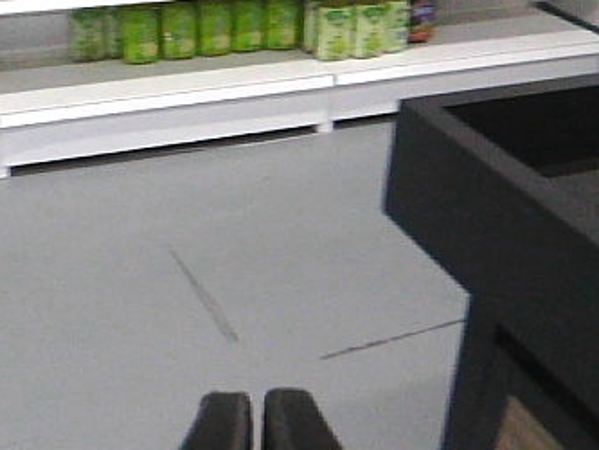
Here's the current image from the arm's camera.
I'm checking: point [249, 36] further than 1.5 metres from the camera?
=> yes
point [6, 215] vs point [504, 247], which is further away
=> point [6, 215]
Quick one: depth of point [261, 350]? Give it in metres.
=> 1.66 metres
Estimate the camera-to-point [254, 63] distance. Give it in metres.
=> 2.52 metres
